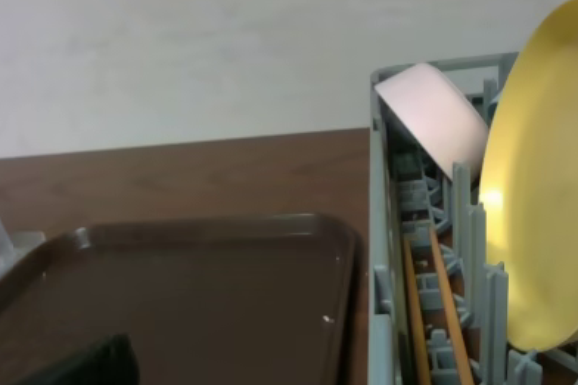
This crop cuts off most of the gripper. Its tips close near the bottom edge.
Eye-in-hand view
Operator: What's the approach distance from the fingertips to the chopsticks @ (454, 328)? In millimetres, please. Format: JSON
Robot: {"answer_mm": 157}
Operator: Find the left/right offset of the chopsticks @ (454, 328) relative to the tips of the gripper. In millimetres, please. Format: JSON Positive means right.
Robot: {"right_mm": 54}
